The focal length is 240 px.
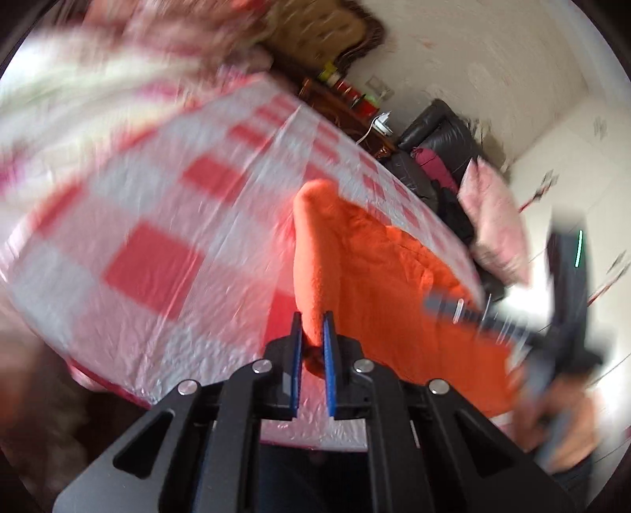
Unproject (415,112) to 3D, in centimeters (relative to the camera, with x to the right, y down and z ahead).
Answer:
(65.4, -96.7, 127.1)

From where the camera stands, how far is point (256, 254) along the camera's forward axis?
190 millimetres

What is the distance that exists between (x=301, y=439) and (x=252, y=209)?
0.629 ft

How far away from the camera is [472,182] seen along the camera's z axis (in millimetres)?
1021

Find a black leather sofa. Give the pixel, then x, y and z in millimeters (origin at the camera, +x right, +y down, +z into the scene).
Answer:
(437, 130), at (700, -741, 1106)

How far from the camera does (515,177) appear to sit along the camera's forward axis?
4.073 ft

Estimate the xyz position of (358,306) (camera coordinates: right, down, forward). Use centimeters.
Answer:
(4.0, 4.1, 21.4)

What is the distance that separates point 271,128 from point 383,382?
1.194ft

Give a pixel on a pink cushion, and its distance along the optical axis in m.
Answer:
(493, 221), 0.856 m

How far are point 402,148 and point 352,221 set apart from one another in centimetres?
117.6

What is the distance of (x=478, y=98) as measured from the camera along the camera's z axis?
1063 millimetres

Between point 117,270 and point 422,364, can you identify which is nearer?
point 117,270

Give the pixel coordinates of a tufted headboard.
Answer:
[315,35]

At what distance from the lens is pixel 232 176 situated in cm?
22.0

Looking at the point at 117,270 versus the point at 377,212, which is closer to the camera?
the point at 117,270

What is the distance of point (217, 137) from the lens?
0.240 metres

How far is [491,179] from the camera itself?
931mm

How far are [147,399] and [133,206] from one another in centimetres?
13.2

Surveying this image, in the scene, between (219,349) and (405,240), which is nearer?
(219,349)

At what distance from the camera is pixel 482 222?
2.885ft
